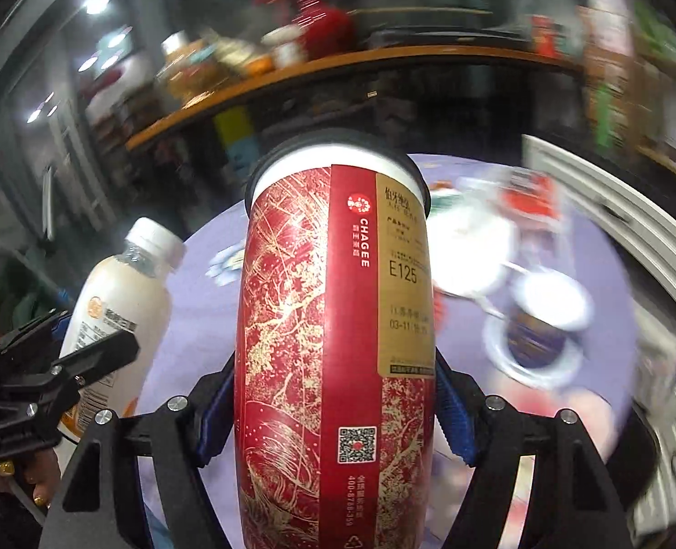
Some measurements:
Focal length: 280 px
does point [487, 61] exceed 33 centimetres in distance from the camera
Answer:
yes
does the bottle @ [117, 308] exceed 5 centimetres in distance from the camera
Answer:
yes
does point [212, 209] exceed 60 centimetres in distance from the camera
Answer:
yes
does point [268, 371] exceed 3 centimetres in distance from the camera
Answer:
yes
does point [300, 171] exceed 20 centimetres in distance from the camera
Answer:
no
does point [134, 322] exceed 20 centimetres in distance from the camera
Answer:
no
